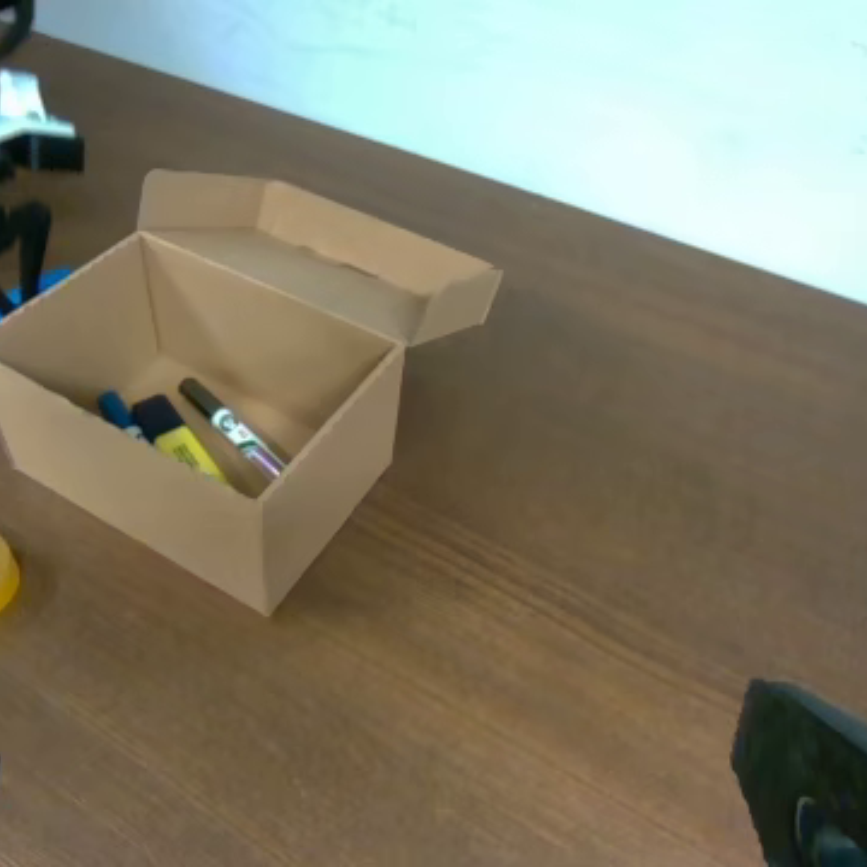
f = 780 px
right of the claw: the yellow highlighter? -> No.
How far forward of the tool tip is the yellow highlighter, along the tool axis? -> 38.2cm.
